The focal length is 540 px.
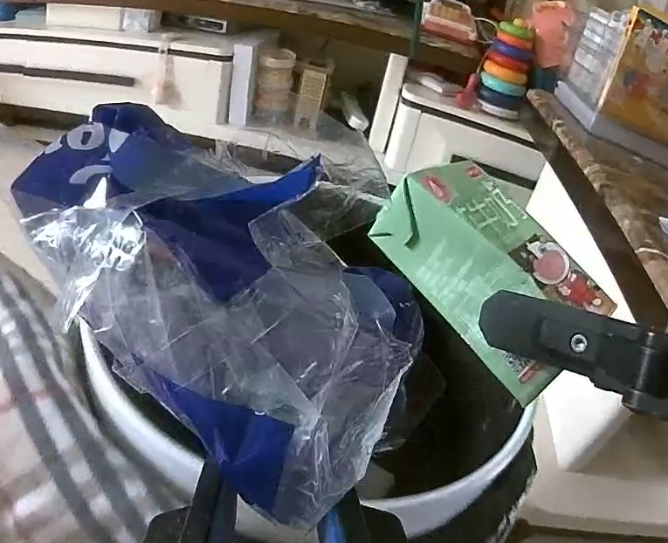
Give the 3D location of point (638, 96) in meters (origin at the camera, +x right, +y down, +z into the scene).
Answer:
(0.504, -0.297, 0.752)

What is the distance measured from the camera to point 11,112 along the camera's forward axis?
1.32m

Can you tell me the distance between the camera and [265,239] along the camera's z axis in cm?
10.2

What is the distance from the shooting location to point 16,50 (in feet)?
3.96

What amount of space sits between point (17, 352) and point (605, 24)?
950mm

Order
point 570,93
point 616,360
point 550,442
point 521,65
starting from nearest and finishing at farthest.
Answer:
point 616,360, point 550,442, point 570,93, point 521,65

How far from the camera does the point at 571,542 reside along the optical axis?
67.3 centimetres

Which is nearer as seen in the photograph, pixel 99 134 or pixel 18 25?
pixel 99 134

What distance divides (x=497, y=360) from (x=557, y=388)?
26.09 inches

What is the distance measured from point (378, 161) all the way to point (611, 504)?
0.94 meters

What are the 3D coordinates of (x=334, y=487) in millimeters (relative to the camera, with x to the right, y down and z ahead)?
(1, 37, 88)

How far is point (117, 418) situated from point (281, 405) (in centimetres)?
9.9

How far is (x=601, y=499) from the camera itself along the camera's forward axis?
664 millimetres

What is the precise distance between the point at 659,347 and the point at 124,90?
1389mm

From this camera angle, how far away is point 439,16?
1.17 metres

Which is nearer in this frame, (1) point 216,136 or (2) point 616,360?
(2) point 616,360

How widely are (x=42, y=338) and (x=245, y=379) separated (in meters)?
0.14

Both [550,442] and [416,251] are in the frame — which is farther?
[550,442]

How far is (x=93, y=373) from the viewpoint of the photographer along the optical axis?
0.17 metres

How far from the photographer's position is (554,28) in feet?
3.62

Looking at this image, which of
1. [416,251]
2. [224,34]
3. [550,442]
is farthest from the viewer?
[224,34]

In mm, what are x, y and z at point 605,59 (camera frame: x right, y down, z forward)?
(452, -355, 759)

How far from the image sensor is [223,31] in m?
1.26
